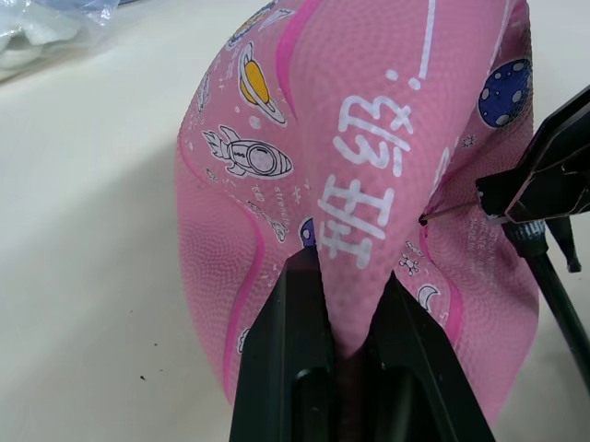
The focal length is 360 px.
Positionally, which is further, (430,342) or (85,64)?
(85,64)

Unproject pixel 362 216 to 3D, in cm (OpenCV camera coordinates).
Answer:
(1.1, -0.1, 5.9)

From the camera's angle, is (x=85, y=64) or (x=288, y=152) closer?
(x=288, y=152)

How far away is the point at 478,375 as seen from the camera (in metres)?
0.112

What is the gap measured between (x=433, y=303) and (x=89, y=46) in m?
0.361

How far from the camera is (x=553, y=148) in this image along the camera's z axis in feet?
0.370

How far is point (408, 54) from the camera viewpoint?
0.064 meters

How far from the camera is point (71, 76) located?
332 millimetres

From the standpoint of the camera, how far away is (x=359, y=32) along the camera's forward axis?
0.066 metres

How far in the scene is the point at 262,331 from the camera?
6.3 cm

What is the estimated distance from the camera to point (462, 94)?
6.9cm

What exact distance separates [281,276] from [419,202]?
1.20 inches

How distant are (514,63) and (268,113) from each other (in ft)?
0.303

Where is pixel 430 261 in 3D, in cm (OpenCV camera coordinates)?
(5.6, 1.7, 14.8)

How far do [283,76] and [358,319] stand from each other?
0.173 feet

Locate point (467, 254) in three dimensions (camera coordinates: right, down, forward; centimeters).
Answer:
(7.3, 1.4, 15.3)

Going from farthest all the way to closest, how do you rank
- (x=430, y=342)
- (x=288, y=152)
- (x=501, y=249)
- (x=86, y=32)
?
1. (x=86, y=32)
2. (x=501, y=249)
3. (x=288, y=152)
4. (x=430, y=342)

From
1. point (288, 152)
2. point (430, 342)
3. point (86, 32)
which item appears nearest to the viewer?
point (430, 342)

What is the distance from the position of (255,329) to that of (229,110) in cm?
7.1

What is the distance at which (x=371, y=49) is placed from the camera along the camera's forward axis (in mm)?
64

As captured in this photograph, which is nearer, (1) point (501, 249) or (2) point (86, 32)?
(1) point (501, 249)

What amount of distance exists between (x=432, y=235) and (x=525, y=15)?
0.086 metres

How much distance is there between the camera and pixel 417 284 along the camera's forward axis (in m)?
0.128
